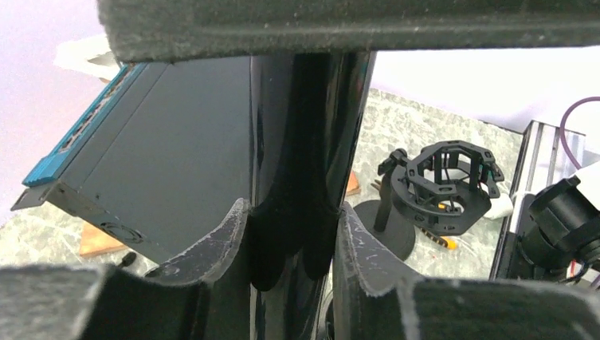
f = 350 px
Between pixel (533,25) and pixel (389,183), what's closest to the camera? Reply in plain English. Answer: Pixel (533,25).
If I'm looking through this camera, how far away is pixel (221,292)? No need to be exact. Reply in plain English. Answer: Pixel (221,292) sits about 3 inches away.
Is pixel (182,330) in excess of 1 inch from the lens? Write 1 for yes and 0 for no. Answer: 1
What is the Euclidean distance between pixel (221,292) and pixel (389,183)? No need to be exact. Reply in plain English. Answer: Straight line: 14 inches.
What's the distance from my viewpoint to pixel (329,195)? No need to be exact. Reply in plain English. Answer: It's roughly 4 inches from the lens.
How much distance separates the camera from pixel (16,227)? No need to be exact. Reply in plain English. Answer: Approximately 22 inches.
Does pixel (14,238) lie beyond 10 inches of the camera? Write 1 for yes and 0 for no. Answer: 1
